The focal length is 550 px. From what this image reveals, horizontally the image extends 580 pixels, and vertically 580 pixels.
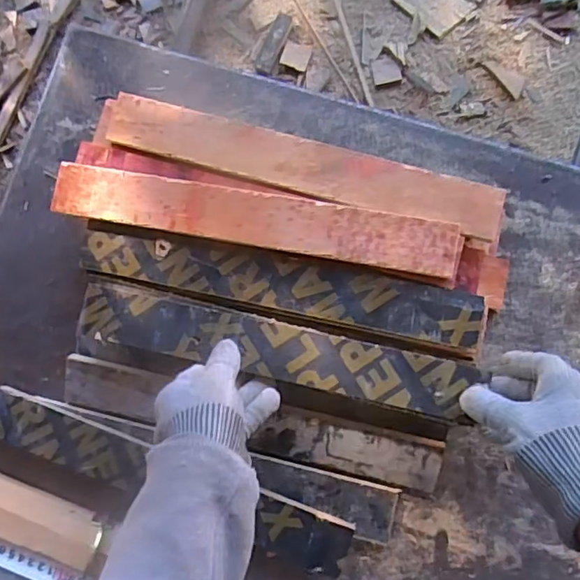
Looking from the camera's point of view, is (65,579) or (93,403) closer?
(65,579)

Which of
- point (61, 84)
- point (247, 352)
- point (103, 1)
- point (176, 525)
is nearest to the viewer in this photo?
point (176, 525)

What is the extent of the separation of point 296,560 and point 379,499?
0.098 metres

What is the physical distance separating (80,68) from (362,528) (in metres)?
0.557

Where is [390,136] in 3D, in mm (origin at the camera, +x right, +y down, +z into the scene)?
(102, -156, 564)

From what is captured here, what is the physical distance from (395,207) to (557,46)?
0.296 m

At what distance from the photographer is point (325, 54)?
648 mm

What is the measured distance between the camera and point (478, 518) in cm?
52.8

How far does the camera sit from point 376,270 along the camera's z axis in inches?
19.37

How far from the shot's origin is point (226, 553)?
1.154 feet

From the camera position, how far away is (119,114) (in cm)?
52.9

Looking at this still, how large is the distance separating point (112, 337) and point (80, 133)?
240 mm

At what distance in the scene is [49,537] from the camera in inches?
19.98

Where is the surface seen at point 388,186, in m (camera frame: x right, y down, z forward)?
(0.089, -0.094, 0.504)

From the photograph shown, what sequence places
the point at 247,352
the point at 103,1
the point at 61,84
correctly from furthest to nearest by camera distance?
the point at 103,1
the point at 61,84
the point at 247,352

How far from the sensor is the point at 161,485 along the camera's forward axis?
0.355 m

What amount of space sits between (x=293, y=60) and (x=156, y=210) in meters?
0.270

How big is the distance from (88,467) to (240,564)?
24.6 cm

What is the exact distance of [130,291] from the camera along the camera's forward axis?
1.709 ft

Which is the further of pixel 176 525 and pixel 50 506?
pixel 50 506

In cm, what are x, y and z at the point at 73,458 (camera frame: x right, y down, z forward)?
(-21.4, 16.5, 54.6)

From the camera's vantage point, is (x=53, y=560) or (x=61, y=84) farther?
(x=61, y=84)

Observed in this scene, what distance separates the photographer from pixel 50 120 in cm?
60.5
